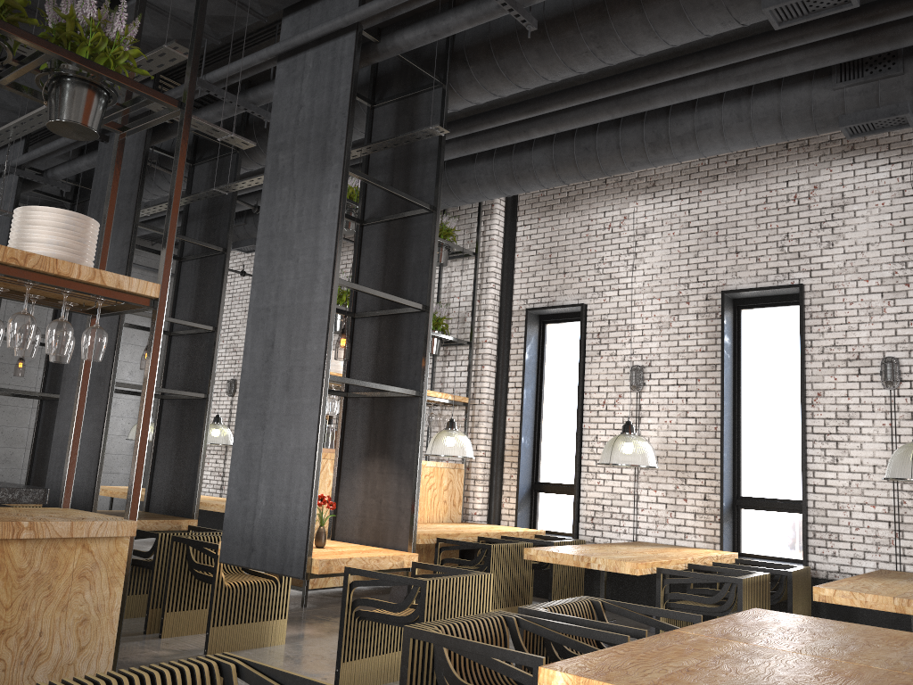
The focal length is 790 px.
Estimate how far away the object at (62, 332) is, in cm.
350.8
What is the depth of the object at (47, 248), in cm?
338.5
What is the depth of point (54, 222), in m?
3.380
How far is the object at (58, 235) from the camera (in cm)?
339.4
